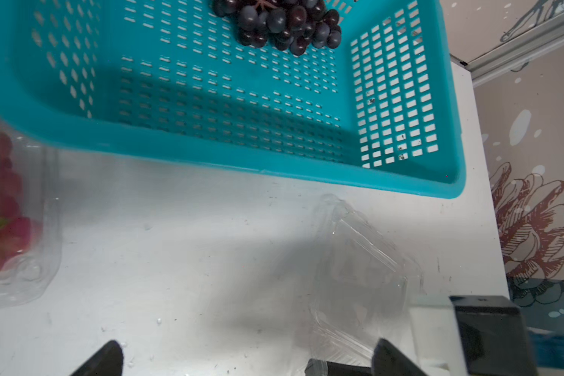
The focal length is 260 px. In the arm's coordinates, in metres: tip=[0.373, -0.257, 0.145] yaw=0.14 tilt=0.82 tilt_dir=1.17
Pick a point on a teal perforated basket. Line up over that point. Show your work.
Teal perforated basket: pixel (114, 68)
Where the gripper would land: (168, 304)
Gap right in the picture ≈ -0.055 m
Gap up in the picture ≈ 0.180 m
Picture right, in the arm's axes = (cos(yaw), sin(yaw)) = (cos(0.14), sin(0.14)) = (0.990, 0.140)
Picture up, in the arm's axes = (-sin(yaw), cos(yaw)) = (-0.140, 0.990)
Move = gap right × picture right + gap up × picture up = -0.055 × (0.990, 0.140) + 0.180 × (-0.140, 0.990) = (-0.080, 0.170) m
Goal = tip + move = (0.373, -0.257) + (-0.080, 0.170) = (0.293, -0.087) m
Length of the move = √((-0.080)² + 0.170²) = 0.188 m
Lined up before the move (within 0.02 m)? 0.188 ≥ 0.02, so no
